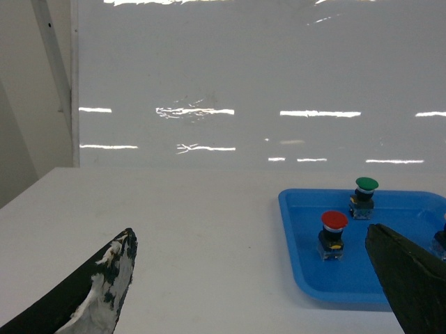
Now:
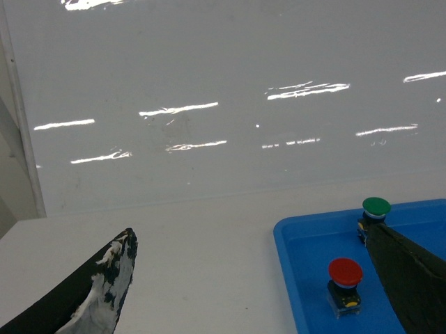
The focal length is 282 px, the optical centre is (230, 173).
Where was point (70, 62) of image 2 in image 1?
[124, 38]
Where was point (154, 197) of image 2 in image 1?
[176, 164]
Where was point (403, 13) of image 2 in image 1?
[411, 37]
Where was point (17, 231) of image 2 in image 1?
[55, 175]
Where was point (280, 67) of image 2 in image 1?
[301, 67]
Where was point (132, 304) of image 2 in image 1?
[155, 235]
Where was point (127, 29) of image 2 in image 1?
[177, 18]
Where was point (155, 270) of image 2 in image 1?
[175, 215]
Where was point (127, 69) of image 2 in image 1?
[171, 51]
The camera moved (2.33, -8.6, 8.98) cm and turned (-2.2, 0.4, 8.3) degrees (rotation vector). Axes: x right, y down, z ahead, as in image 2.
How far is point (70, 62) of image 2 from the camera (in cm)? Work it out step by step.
Match in image 1: (124, 38)
Lens distortion: small
Without the rotation = (124, 38) rotated by (2.2, -0.4, -8.3) degrees = (100, 41)
Shift in x = 100 − 70 = 30 px
Pixels from centre = 100 − 230 = -130 px
Depth = (focal length × move right − pixels from centre × move ahead) / shift = (282 × 2.33 − (-130) × 8.98) / 30 = (657.06 − (-1167.4)) / 30 = 1824.46 / 30 = 60.8 cm
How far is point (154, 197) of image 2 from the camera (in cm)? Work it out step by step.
Match in image 1: (176, 164)
Lens distortion: small
Without the rotation = (176, 164) rotated by (2.2, -0.4, -8.3) degrees = (172, 161)
Shift in y = 161 − 197 = -36 px
Pixels from centre = 161 − 173 = -12 px
Depth = (focal length × move down − pixels from centre × move ahead) / shift = (282 × (-8.6) − (-12) × 8.98) / (-36) = (-2425.2 − (-107.76)) / (-36) = -2317.44 / (-36) = 64.4 cm
